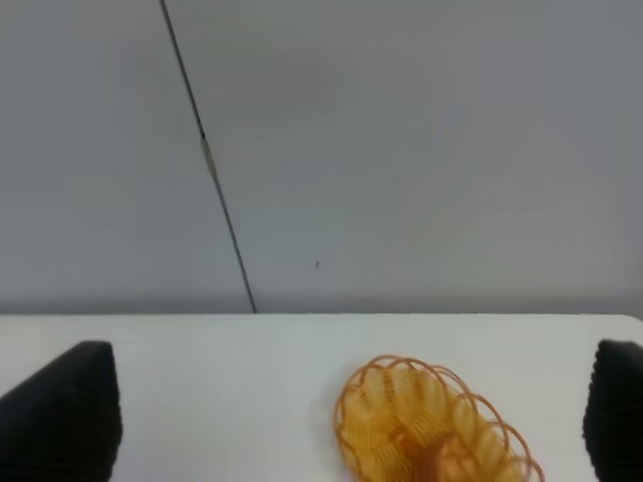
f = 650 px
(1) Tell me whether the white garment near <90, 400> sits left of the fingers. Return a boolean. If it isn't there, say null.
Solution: null
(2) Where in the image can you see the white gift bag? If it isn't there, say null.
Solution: null
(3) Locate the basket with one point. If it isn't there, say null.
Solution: <369, 391>
